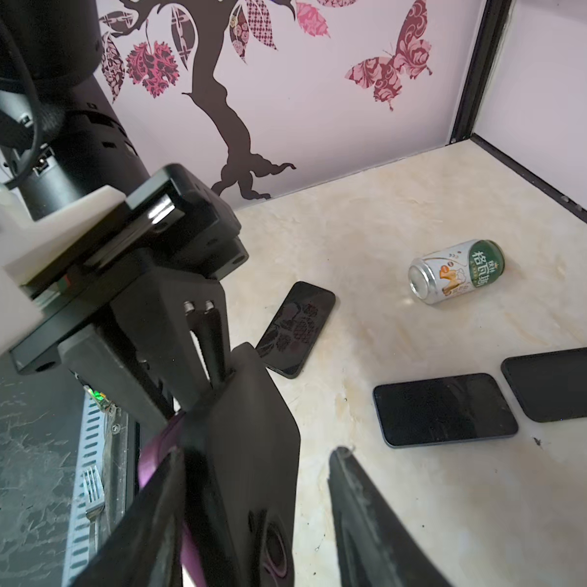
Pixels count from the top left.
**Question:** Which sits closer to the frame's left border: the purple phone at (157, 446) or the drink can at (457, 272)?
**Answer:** The purple phone.

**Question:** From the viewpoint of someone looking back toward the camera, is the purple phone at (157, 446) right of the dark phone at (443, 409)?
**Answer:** Yes.

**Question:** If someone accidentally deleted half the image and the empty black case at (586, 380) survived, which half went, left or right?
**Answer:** Left.

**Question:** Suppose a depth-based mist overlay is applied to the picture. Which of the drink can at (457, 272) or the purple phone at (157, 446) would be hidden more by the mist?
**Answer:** The drink can.

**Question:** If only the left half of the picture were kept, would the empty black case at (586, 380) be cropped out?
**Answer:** Yes.

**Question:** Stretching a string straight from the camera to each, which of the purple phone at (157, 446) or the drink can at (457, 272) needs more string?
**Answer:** The drink can.

